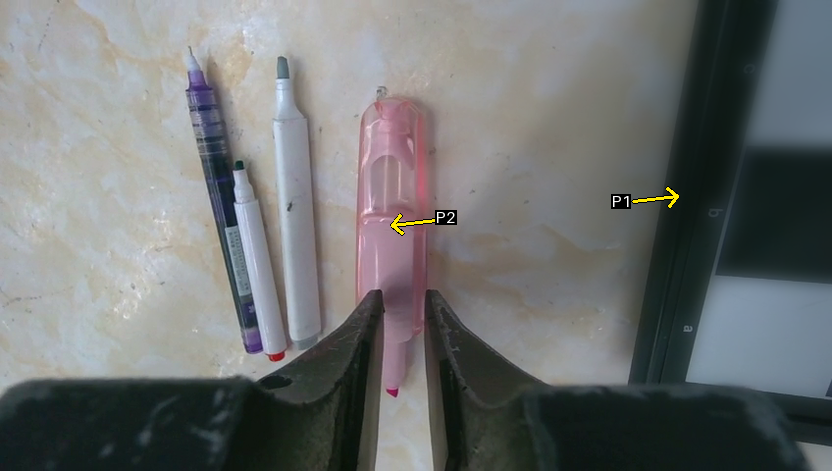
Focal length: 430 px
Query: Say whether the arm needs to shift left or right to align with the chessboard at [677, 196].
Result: right
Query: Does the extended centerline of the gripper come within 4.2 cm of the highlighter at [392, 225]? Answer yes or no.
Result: yes
